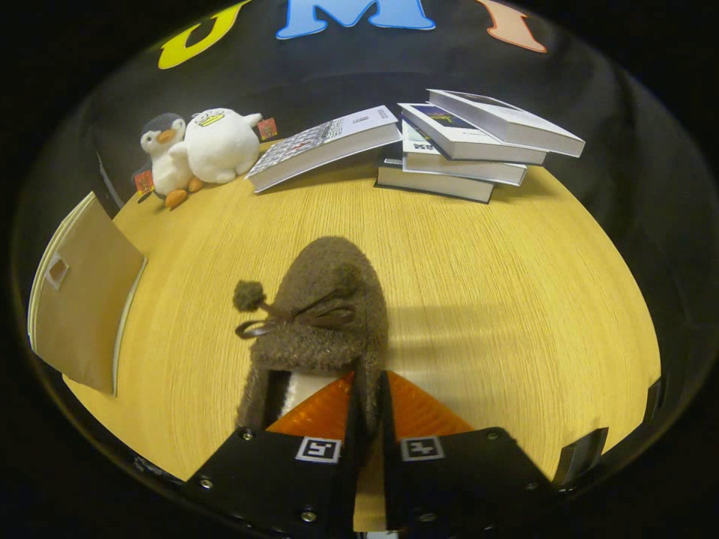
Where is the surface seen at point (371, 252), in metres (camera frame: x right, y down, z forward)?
(0.013, -0.021, 0.264)

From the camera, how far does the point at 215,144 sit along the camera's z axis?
336mm

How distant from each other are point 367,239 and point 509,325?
184mm

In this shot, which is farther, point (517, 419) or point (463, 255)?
point (463, 255)

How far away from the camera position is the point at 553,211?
0.911ft

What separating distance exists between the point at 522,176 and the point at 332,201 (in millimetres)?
259

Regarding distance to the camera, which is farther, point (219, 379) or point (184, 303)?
point (184, 303)

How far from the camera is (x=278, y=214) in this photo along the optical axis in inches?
12.51

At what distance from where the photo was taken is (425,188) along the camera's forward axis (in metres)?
0.306

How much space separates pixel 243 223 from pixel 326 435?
12.68 inches

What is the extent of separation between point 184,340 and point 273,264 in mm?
151

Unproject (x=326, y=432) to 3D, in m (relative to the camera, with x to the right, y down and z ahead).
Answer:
(-0.015, 0.077, 0.080)

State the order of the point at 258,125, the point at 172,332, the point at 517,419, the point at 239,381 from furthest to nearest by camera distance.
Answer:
the point at 258,125 → the point at 172,332 → the point at 239,381 → the point at 517,419

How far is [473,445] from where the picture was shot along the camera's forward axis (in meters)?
0.058

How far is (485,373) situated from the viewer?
176 mm

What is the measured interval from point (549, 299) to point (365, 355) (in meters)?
0.213

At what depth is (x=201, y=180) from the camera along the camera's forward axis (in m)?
0.391

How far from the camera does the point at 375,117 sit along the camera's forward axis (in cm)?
30.6

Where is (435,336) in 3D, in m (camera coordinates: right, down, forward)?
(0.067, 0.068, 0.204)

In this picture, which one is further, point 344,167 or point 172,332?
point 344,167

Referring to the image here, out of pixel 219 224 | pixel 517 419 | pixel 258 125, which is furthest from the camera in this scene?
pixel 258 125

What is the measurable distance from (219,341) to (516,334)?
298 mm

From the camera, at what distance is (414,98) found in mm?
415
